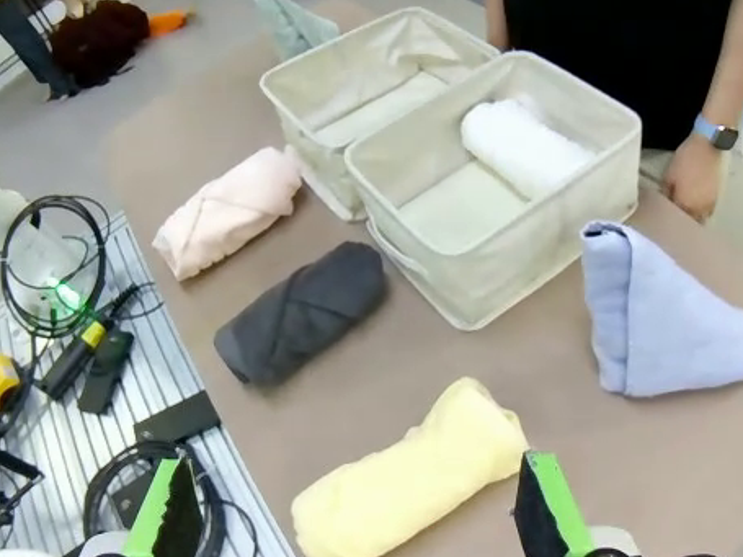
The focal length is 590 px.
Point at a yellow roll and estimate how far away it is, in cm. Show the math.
Position in the image: (353, 516)
Edges: (307, 555), (508, 411)
Size in pixels = sqrt((508 - 307)^2 + (555 - 411)^2) = 247 px
True size: about 22.5 cm
Distance = focal length * true size / size in pixels = 590 * 22.5 / 247 = 53.7 cm
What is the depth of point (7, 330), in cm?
107.6
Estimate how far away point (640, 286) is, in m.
0.468
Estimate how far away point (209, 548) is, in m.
0.722
